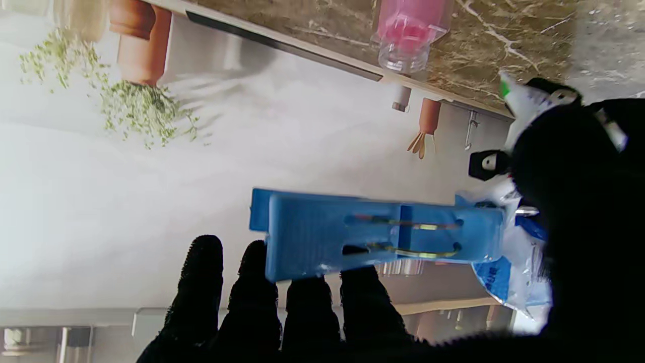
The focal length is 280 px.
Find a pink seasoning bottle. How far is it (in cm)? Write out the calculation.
Pixel: (413, 19)
Edges: (376, 36), (441, 36)
Size in the image = 441 − 376 = 65 px
True size ≈ 6.2 cm
Depth = focal length × true size ÷ size in the image = 280 × 6.2 ÷ 65 = 26.7 cm
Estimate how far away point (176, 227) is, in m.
0.622
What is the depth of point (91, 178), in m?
0.560
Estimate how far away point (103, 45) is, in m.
0.528
